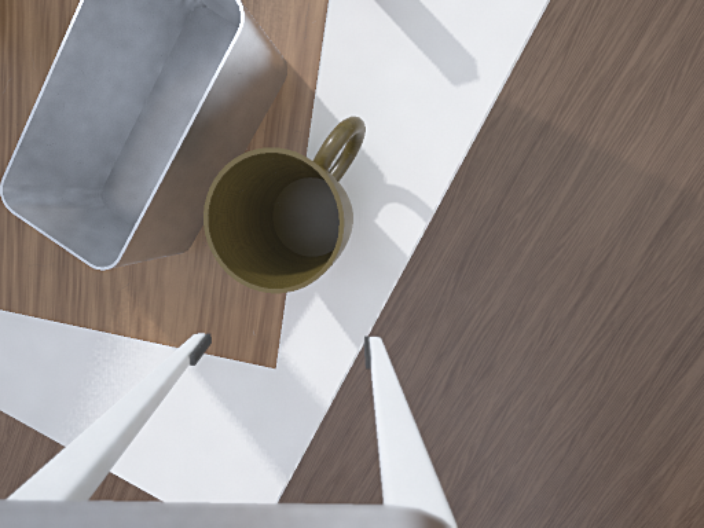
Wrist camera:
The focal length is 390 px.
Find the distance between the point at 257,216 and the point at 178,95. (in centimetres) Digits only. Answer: 11.9
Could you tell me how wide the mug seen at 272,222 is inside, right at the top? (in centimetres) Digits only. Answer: 7.2
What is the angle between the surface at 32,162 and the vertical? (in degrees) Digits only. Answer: 0
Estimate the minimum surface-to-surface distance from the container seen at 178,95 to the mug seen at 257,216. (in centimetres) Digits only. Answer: 3.3
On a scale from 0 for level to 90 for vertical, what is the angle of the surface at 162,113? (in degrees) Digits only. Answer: 0
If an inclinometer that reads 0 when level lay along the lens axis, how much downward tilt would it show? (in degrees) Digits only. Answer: 79
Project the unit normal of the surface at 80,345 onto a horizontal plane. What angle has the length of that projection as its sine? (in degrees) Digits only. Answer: 0
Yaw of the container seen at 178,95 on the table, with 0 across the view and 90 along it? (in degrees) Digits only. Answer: 57
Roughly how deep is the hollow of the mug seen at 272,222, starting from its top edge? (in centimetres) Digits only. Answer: 9.1
